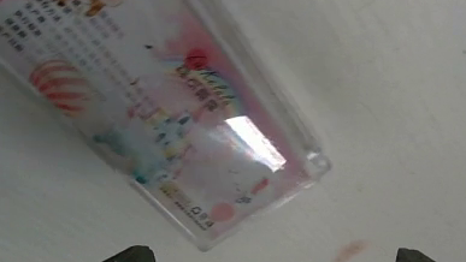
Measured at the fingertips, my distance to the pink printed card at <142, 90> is 6.9 centimeters.
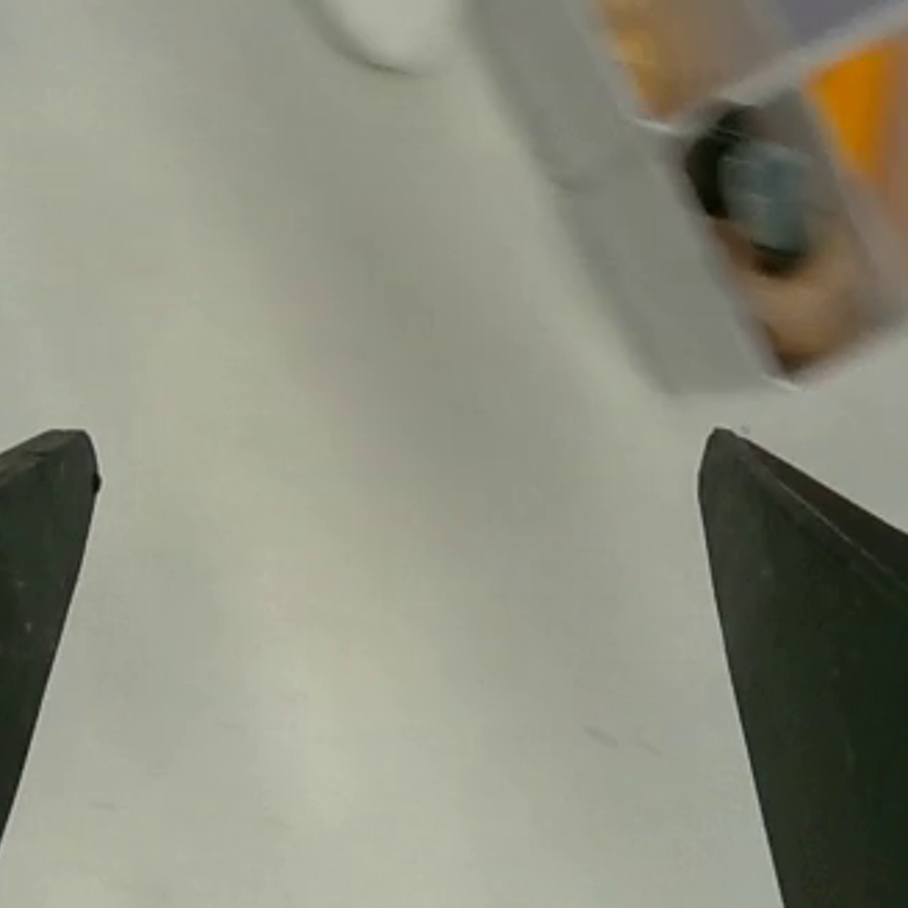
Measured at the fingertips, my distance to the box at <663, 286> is 25.3 centimeters.
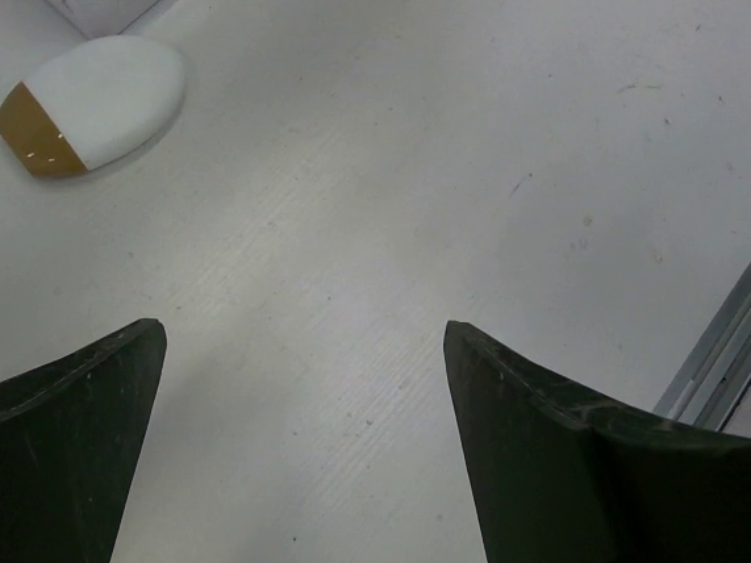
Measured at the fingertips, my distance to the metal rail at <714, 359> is 32.1 centimeters.
